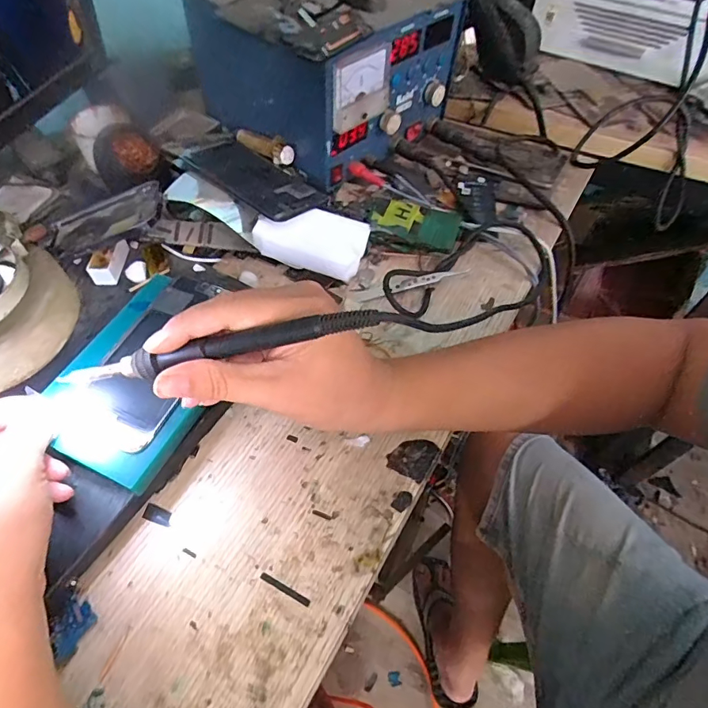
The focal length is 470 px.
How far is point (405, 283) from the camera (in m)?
0.41
